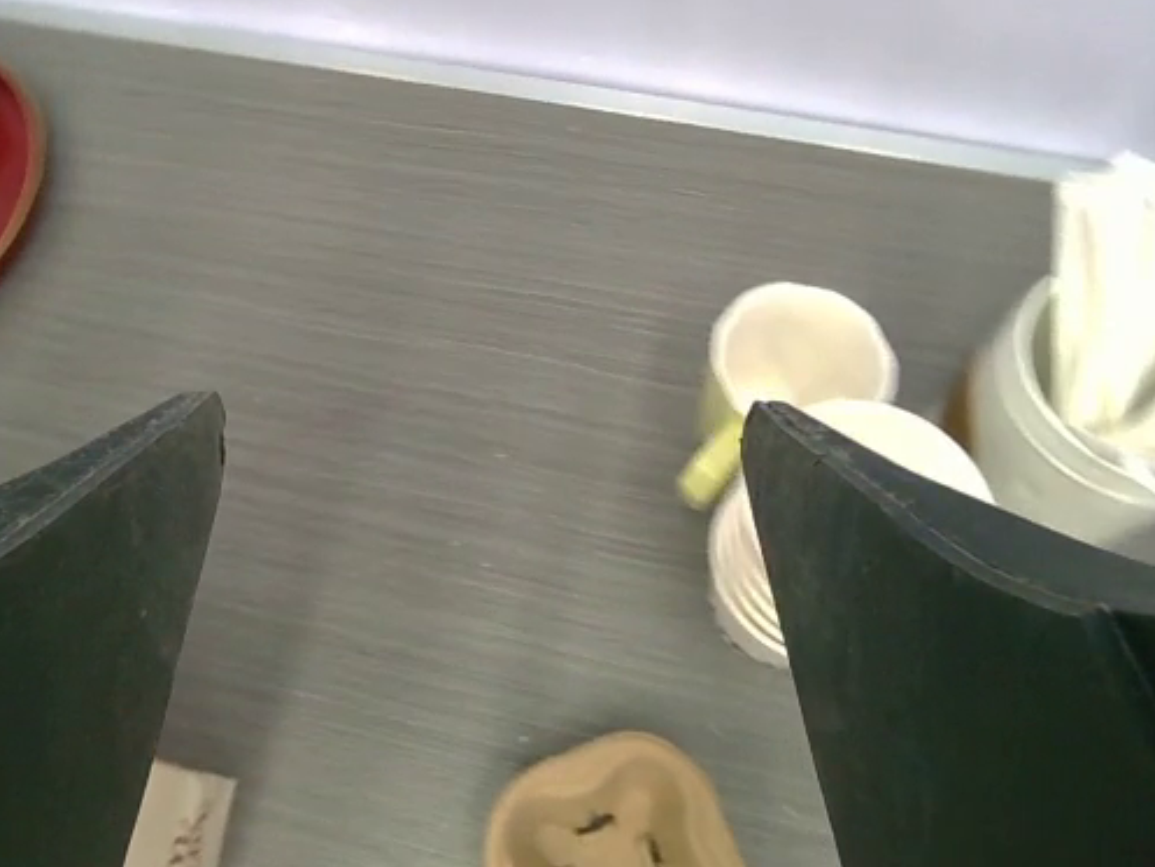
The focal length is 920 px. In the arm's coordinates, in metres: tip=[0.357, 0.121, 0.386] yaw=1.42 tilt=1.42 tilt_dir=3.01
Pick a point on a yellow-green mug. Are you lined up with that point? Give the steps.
Yellow-green mug: at (795, 341)
Going straight down, the gripper lands at: (541, 727)
Gap right in the image ≈ 0.138 m
Gap up in the image ≈ 0.177 m
Image right, in the arm's axes = (cos(yaw), sin(yaw)) = (cos(1.42), sin(1.42)) = (0.150, 0.989)
Image up, in the arm's axes = (-sin(yaw), cos(yaw)) = (-0.989, 0.150)
Move = gap right × image right + gap up × image up = 0.138 × (0.150, 0.989) + 0.177 × (-0.989, 0.150) = (-0.154, 0.163) m
Target = tip + move = (0.357, 0.121) + (-0.154, 0.163) = (0.203, 0.284) m
Length of the move = √((-0.154)² + 0.163²) = 0.224 m
Lined up (within 0.02 m)? 0.224 ≥ 0.02, so no
